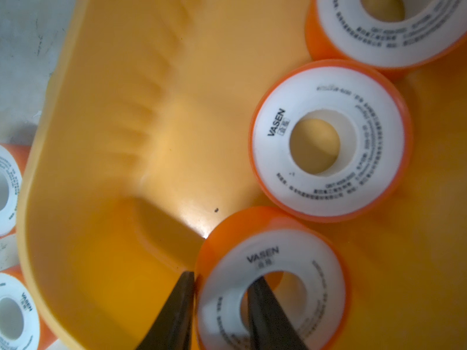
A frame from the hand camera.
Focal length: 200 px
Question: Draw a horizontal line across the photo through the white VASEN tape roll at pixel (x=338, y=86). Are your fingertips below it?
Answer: yes

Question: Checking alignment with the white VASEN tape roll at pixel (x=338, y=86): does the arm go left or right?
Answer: right

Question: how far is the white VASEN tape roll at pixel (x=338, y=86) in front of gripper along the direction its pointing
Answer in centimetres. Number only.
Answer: 3.4

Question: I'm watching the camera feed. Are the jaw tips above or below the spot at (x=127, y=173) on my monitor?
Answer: below

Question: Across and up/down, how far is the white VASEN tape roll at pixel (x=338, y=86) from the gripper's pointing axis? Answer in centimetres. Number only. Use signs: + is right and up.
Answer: (5.6, 8.0)

